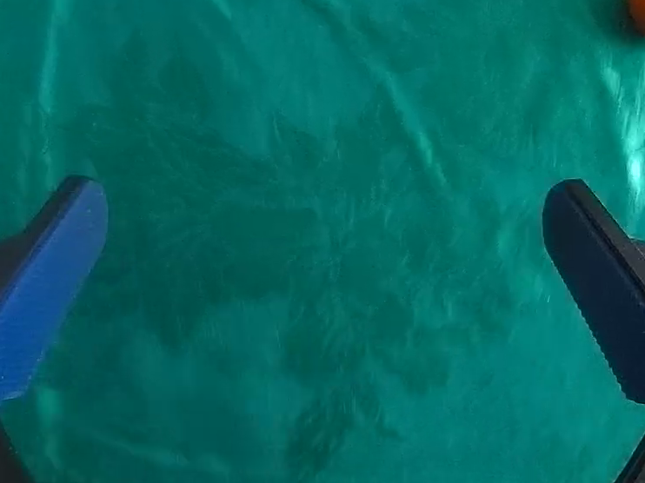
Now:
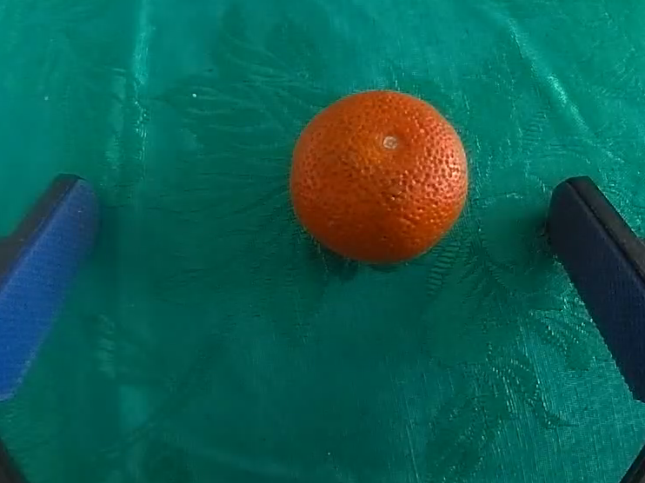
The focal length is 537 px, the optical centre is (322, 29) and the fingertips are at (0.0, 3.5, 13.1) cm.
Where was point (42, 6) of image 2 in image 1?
out of view
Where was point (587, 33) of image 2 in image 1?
[462, 90]
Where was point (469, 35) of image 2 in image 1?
[349, 85]
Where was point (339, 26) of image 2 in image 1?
[228, 66]
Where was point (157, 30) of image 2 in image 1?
[62, 55]
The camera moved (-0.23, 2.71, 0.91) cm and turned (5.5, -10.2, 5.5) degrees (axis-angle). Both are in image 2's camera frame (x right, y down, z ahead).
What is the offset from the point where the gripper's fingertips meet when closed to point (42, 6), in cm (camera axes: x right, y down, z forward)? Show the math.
Same point in image 1: out of view, so can't triangulate
Depth ≈ 14.6 cm
Right of the camera ≈ -8.4 cm
Down from the camera ≈ -0.7 cm
Offset = (right, down, depth) - fingertips = (-8.4, -0.7, 14.6) - (0.0, 3.5, 13.1) = (-8.4, -4.2, 1.5) cm
Is that point where the fingertips would close? no
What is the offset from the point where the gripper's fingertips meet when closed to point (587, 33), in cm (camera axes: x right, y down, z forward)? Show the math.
Same point in image 1: (462, 90)
Lens distortion: significant, but it mostly cancels in the depth
Without the rotation = (462, 90) rotated by (-5.5, 10.2, -5.5) degrees = (582, 129)
Parallax in y = 129 - 33 = 96 px
Pixels from centre = 129 - 29 = 100 px
Depth = (focal length * move down - pixels from centre * move ahead) / parallax = (537 * 2.71 - 100 * 0.91) / 96 = (1455.27 - 91) / 96 = 1364.27 / 96 = 14.2 cm
Right of the camera ≈ 7.6 cm
Down from the camera ≈ 0.1 cm
Offset = (right, down, depth) - fingertips = (7.6, 0.1, 14.2) - (0.0, 3.5, 13.1) = (7.6, -3.4, 1.1) cm
Is that point where the fingertips would close? no
